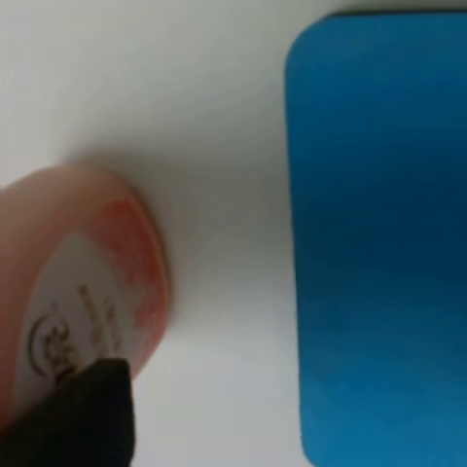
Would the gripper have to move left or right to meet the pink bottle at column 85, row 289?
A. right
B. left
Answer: B. left
